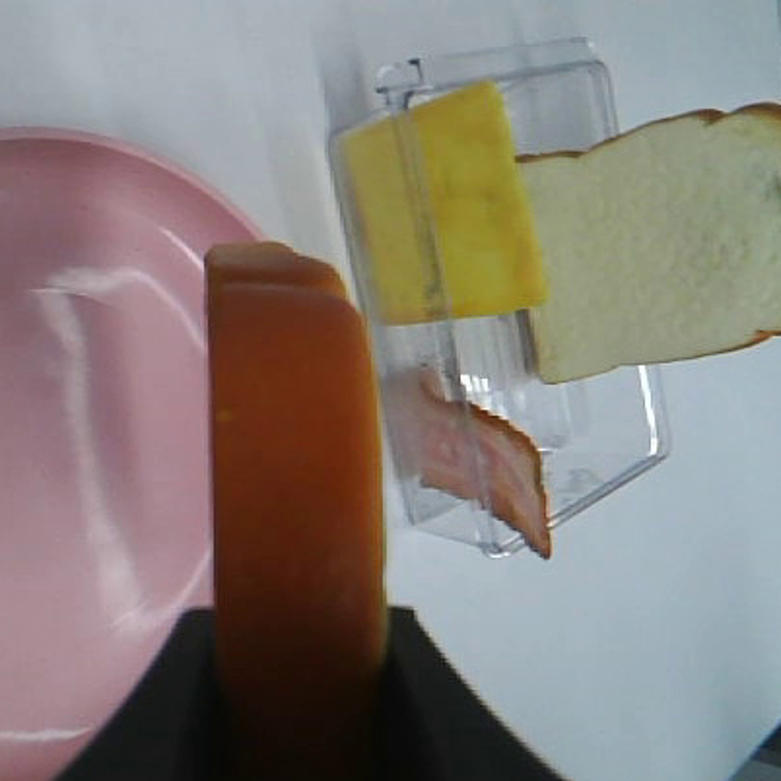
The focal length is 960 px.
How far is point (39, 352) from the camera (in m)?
0.313
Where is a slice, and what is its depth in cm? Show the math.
Pixel: (692, 234)
Endpoints: (660, 120), (703, 353)
Size in pixels = sqrt((703 - 660)**2 + (353 - 120)**2) = 237 px
Physical size ~ 9.9 cm
Distance from the camera = focal length * physical size / size in pixels = 960 * 9.9 / 237 = 40.1 cm
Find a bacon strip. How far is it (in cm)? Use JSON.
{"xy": [434, 432], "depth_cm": 39.4}
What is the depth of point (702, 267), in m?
0.405
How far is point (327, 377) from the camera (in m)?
0.099
